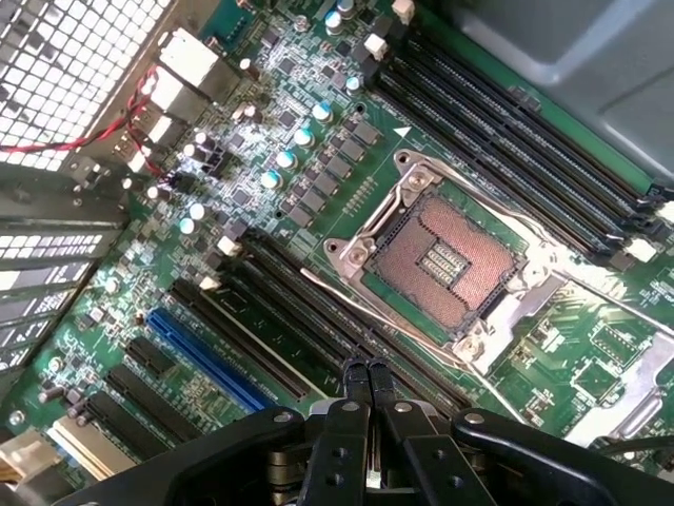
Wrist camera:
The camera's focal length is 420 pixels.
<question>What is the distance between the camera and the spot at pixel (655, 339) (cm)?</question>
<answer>14.4 centimetres.</answer>
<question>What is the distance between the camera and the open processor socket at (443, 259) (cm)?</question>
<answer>20.2 centimetres.</answer>
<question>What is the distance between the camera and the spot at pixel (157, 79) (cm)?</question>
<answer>18.7 centimetres.</answer>
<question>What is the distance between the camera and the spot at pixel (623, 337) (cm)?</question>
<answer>19.3 centimetres.</answer>
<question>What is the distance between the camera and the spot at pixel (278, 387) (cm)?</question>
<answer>21.7 centimetres.</answer>
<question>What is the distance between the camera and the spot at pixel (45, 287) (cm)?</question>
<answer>20.3 centimetres.</answer>
